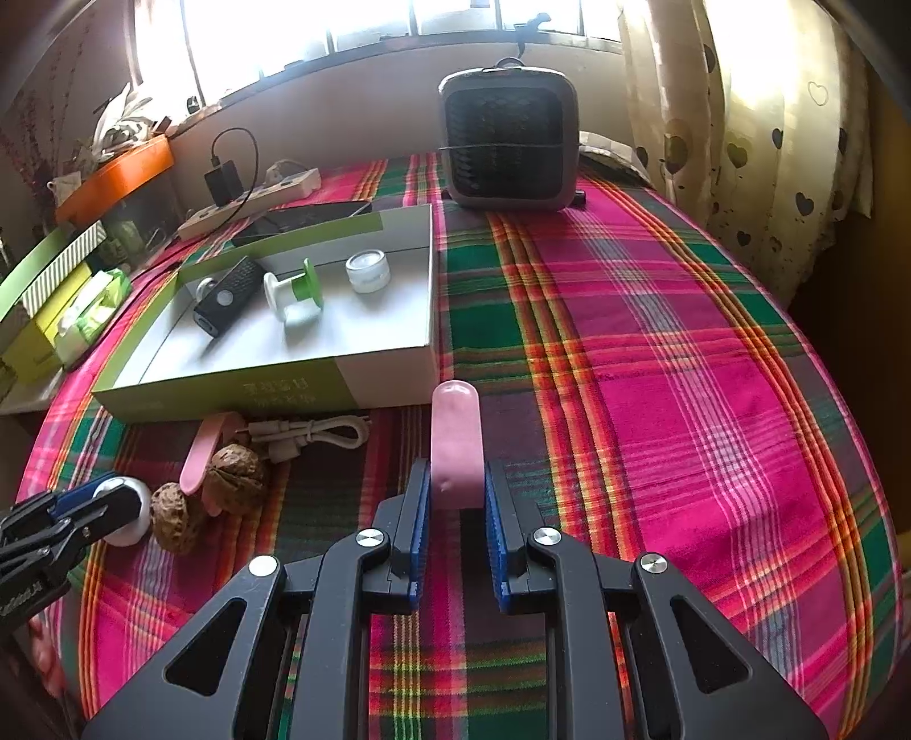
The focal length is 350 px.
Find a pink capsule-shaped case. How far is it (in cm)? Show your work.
Pixel: (456, 438)
Edges: (430, 445), (483, 445)
Size in pixels = 483 - 430 = 53 px
Physical size ≈ 1.8 cm
Distance = focal length · physical size / size in pixels = 350 · 1.8 / 53 = 11.9 cm
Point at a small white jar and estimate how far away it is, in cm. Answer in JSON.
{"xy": [367, 270], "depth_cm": 20.8}
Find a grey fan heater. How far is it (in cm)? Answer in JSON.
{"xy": [509, 148], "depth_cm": 23.2}
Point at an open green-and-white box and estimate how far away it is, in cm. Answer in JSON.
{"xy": [387, 375], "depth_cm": 13.9}
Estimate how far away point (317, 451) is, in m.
0.147
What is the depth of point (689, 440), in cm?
12.8
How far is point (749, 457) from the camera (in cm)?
11.6
